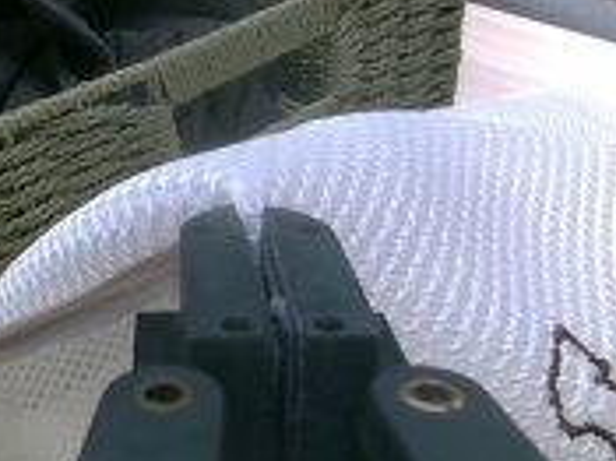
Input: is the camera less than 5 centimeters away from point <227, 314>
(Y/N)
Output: N
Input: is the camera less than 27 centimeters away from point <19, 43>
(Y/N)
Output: N
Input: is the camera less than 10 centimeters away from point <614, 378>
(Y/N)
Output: N
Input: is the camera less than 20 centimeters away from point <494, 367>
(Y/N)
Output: Y
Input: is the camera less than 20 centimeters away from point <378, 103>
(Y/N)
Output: N
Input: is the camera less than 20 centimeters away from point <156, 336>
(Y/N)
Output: Y
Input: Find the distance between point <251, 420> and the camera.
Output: 8.0 centimeters
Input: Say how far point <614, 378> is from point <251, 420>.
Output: 8.2 centimeters
